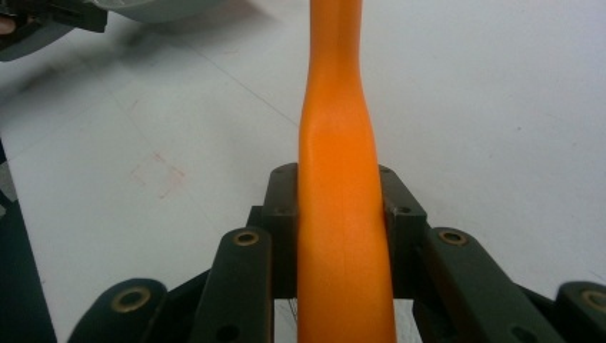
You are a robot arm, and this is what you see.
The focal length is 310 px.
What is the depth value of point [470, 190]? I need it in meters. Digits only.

0.179

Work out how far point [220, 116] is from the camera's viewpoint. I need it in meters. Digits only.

0.255

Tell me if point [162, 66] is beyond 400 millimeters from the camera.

no

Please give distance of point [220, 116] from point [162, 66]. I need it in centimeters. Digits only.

11.1

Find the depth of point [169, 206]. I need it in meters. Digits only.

0.216

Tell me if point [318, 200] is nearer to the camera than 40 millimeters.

no

